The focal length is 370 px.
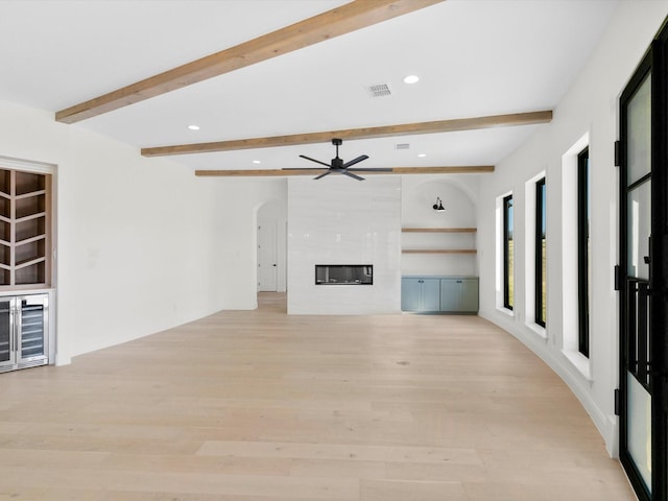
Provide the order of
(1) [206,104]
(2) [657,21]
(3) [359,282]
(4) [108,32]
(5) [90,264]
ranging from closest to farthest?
(2) [657,21] → (4) [108,32] → (1) [206,104] → (5) [90,264] → (3) [359,282]

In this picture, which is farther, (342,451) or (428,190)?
(428,190)

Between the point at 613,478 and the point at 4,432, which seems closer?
the point at 613,478

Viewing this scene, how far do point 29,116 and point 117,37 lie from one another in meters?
2.15

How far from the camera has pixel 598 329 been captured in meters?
2.58

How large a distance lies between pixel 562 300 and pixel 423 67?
2483 mm

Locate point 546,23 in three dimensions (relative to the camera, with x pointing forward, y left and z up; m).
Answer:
(2.36, -1.34, 1.43)

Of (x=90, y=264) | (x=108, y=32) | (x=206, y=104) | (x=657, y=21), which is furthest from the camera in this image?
(x=90, y=264)

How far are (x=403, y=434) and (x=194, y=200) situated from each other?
18.8ft

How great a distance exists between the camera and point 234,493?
6.21 feet

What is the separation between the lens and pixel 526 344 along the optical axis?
480 centimetres

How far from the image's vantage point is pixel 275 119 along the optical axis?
416 centimetres

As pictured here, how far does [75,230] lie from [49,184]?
564mm

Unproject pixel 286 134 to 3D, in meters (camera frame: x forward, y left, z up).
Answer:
(4.72, 0.60, 1.47)

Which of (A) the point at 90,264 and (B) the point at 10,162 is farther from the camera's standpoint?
(A) the point at 90,264

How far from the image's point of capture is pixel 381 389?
3318 mm

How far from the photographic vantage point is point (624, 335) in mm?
2115

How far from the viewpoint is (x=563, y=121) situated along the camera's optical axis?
349 cm

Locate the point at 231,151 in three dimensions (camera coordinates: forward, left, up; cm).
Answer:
(559, 154, 148)

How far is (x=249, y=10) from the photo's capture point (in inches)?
87.7

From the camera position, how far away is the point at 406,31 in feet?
8.00

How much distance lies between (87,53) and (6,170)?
209cm

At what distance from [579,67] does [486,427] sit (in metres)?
2.82
